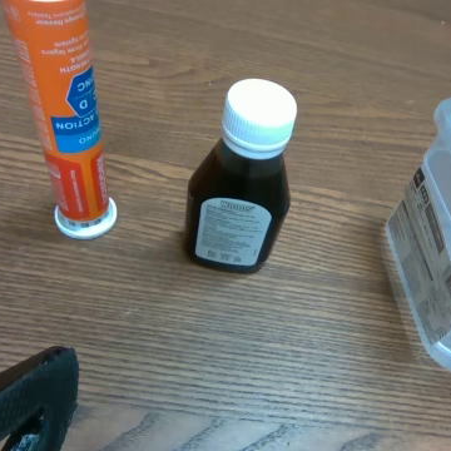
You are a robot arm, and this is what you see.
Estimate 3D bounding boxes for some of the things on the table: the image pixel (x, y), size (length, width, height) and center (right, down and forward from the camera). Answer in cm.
brown bottle: [239, 201], [4.7, 2.8, 11.2], [0.7, -1.4, 20.5] cm

